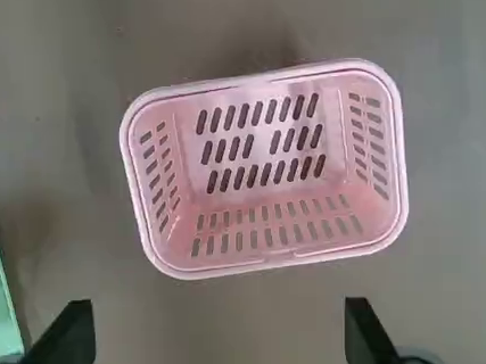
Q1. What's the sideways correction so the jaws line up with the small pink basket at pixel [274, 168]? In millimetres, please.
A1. right: 44

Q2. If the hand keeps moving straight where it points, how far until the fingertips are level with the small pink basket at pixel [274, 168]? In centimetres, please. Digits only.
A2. 43.7

